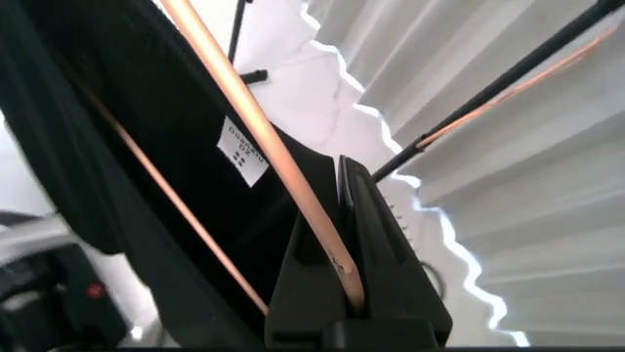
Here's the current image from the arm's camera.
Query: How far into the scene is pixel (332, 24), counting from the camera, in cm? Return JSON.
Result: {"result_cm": 159.3}
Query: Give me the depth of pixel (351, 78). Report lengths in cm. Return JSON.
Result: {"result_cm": 165.2}
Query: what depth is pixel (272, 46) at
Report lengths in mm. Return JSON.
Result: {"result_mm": 1558}
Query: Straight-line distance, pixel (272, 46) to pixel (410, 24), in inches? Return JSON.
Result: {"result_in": 25.6}
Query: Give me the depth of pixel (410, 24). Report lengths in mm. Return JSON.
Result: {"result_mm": 1306}
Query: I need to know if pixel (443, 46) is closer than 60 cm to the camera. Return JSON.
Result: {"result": false}
